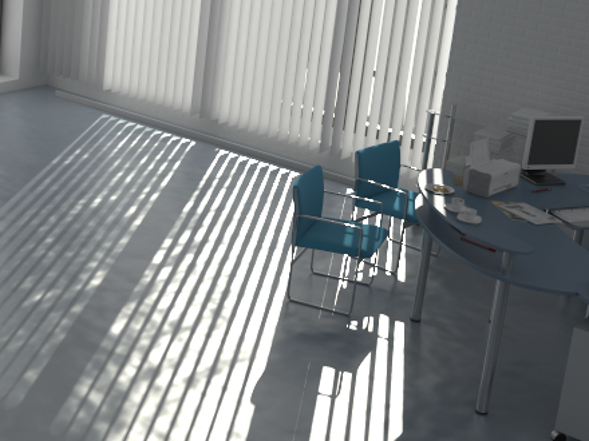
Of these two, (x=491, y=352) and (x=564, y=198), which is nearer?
(x=491, y=352)

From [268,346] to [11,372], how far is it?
1.41m

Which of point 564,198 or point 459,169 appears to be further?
point 459,169

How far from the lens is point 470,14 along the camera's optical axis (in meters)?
8.52

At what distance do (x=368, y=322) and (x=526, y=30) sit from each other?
2.63m

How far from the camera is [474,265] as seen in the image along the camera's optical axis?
5.90m

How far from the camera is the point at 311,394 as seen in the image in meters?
6.05

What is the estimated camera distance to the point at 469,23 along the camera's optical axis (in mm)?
8535

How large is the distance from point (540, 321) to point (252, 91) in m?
3.45

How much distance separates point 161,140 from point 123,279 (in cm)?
298

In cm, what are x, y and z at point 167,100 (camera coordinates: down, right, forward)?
(-105, -110, 1029)

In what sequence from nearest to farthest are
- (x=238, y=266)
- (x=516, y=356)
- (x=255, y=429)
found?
1. (x=255, y=429)
2. (x=516, y=356)
3. (x=238, y=266)

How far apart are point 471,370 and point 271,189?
2.91 m

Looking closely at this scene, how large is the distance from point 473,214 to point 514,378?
103 cm

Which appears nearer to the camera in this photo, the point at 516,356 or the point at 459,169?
the point at 516,356

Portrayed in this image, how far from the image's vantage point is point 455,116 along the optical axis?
27.2 feet

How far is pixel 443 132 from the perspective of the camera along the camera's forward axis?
855 centimetres

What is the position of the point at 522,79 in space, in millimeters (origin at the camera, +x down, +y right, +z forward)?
(-996, 1597, 8425)

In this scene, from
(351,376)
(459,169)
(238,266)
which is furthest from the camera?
(459,169)

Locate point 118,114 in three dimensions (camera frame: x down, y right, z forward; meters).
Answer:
(-0.95, -1.57, 10.48)

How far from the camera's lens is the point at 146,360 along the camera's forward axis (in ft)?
20.2

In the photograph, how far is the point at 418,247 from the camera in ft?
26.9

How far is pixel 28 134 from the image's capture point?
9.61 m
